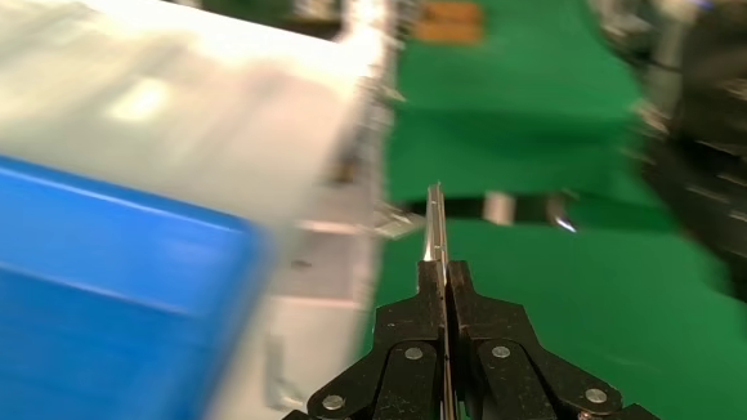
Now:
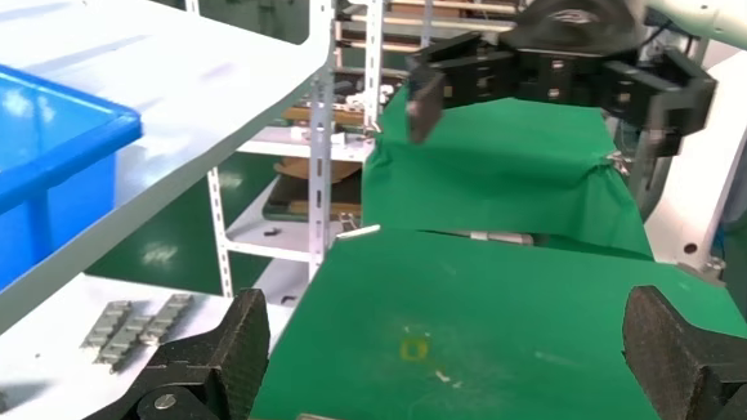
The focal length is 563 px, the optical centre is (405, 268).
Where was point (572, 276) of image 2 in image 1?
[634, 261]
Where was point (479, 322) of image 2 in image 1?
[554, 324]
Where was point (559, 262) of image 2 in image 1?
[618, 245]
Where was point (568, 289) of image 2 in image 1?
[633, 277]
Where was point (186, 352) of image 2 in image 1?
on the gripper
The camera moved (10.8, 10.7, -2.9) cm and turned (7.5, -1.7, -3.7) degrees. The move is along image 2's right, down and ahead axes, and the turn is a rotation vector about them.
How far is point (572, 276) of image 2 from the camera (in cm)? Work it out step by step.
Same point in image 1: (634, 261)
Lens distortion: small
With the camera's turn undone = (634, 261) rotated by (-7.5, 1.7, 3.7) degrees = (653, 351)
Parallax in x = 653 - 572 = 81 px
Pixels from centre = 653 - 405 = 248 px
Depth = (focal length × move right - pixels from centre × move ahead) / parallax = (563 × 10.8 - 248 × (-2.9)) / 81 = (6080.4 - (-719.2)) / 81 = 6799.6 / 81 = 83.9 cm
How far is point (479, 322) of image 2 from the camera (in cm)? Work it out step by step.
Same point in image 1: (554, 324)
Lens distortion: small
With the camera's turn undone = (554, 324) rotated by (-7.5, 1.7, 3.7) degrees = (569, 411)
Parallax in x = 569 - 479 = 90 px
Pixels from centre = 569 - 405 = 164 px
Depth = (focal length × move right - pixels from centre × move ahead) / parallax = (563 × 10.8 - 164 × (-2.9)) / 90 = (6080.4 - (-475.6)) / 90 = 6556 / 90 = 72.8 cm
